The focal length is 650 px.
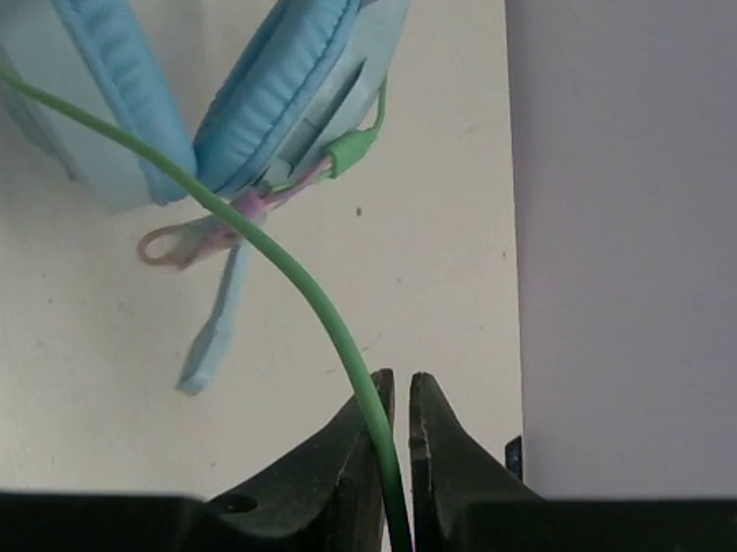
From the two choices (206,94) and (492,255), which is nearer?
(206,94)

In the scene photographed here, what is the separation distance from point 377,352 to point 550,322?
0.726 feet

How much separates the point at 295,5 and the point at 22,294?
0.213 meters

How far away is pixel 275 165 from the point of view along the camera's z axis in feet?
0.858

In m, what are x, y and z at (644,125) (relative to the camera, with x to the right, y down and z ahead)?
(0.244, -0.133, 0.556)

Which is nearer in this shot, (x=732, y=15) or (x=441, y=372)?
(x=732, y=15)

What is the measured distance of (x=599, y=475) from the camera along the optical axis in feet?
2.138

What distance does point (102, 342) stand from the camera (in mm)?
384

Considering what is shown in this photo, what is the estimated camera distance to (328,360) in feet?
1.644

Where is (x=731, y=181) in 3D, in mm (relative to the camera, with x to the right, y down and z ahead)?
(300, -79, 510)

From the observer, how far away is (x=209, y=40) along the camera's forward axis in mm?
421

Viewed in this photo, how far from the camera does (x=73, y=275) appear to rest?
1.220 ft

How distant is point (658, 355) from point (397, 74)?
1.145 feet

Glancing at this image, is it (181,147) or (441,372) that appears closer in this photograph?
(181,147)

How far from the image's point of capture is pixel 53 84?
0.754 feet

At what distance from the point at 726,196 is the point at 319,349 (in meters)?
0.358

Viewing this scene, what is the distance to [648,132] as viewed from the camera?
55.4 cm

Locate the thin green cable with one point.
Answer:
(331, 331)
